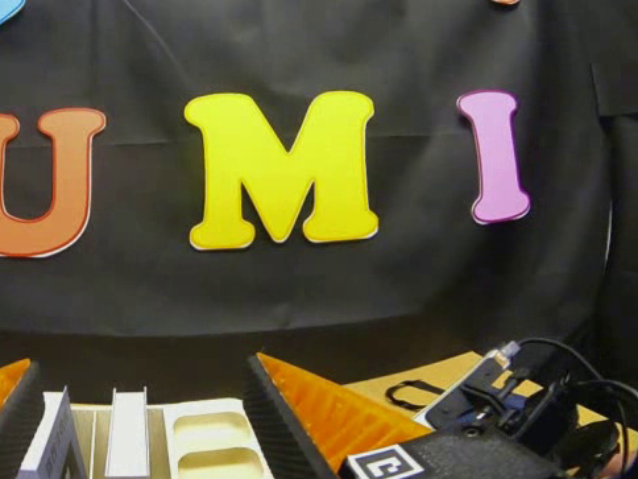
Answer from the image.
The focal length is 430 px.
From this vantage point, how far off is the spot at pixel [125, 224]? Answer: 58.8cm
Is the gap between the camera and the spot at pixel [458, 147] smaller than 100cm? Answer: Yes
what's the gap in depth from the spot at pixel [73, 177] to the spot at pixel [327, 246] Answer: 17.1cm
